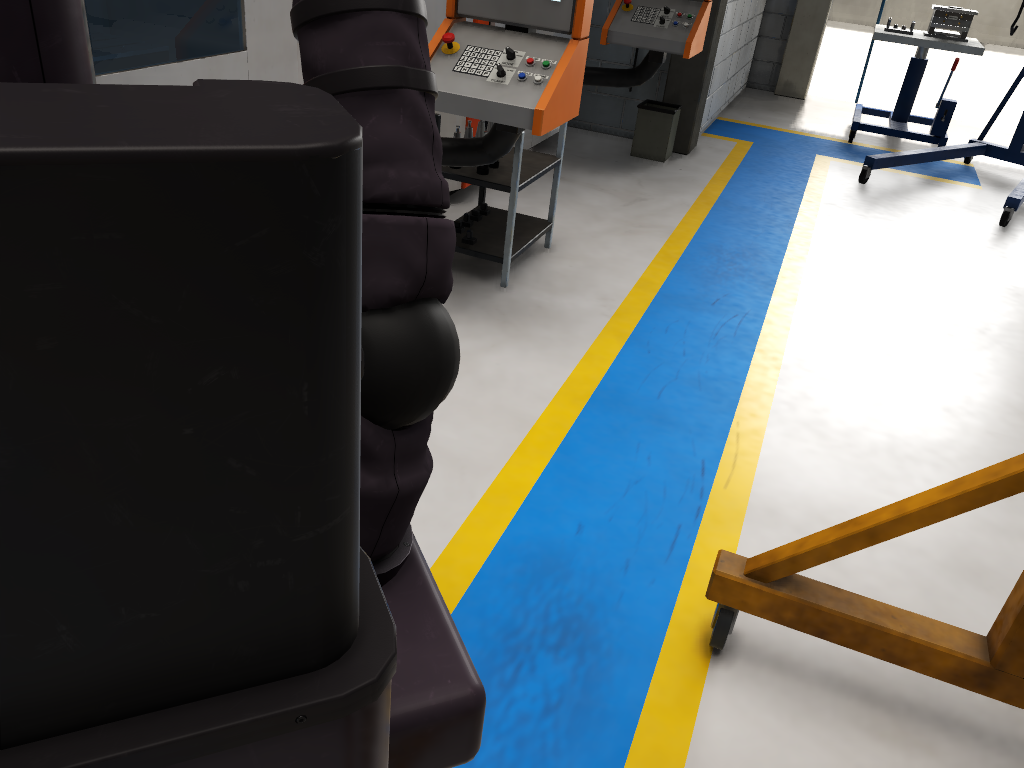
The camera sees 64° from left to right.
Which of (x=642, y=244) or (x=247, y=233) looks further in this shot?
(x=642, y=244)

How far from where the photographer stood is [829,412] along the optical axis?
8.657 feet

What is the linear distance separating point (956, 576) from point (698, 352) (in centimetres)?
114.8

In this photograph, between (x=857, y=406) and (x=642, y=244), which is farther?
(x=642, y=244)

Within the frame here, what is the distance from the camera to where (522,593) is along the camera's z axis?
181.5 cm

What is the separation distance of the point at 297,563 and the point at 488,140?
271.7cm

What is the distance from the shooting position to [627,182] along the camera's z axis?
4.625 metres

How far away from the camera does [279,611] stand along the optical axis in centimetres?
35.7

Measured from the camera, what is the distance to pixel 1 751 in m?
0.336

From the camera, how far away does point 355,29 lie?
21.63 inches

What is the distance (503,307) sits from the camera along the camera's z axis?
10.044 feet

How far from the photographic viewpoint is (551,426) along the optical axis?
240.2 centimetres

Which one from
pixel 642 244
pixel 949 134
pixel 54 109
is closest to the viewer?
pixel 54 109

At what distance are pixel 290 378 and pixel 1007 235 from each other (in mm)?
5096

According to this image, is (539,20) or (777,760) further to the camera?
(539,20)

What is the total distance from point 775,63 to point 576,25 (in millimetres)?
5755

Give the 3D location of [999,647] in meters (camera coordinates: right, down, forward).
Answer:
(0.870, 0.470, 1.474)

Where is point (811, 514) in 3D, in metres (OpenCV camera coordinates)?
(0.786, 0.343, 2.168)

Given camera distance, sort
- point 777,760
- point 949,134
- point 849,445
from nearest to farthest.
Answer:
point 777,760 < point 849,445 < point 949,134

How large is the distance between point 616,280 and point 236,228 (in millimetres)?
3192

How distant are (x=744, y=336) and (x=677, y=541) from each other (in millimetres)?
1266

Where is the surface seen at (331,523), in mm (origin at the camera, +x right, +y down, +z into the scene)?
(-76, 59, 347)

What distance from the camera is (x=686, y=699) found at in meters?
1.614
